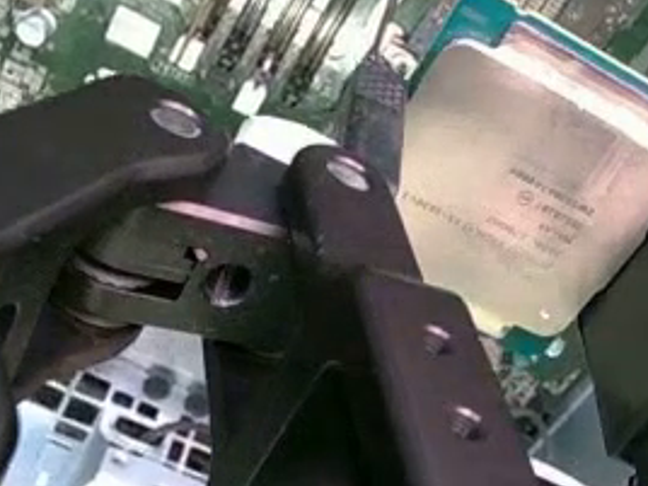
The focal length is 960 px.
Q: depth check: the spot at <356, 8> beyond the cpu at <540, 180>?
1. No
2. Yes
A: 2.
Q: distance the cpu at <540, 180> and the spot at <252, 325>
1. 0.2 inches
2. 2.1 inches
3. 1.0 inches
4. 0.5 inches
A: 2.
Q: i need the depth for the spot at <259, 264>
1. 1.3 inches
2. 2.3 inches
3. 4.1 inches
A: 3.
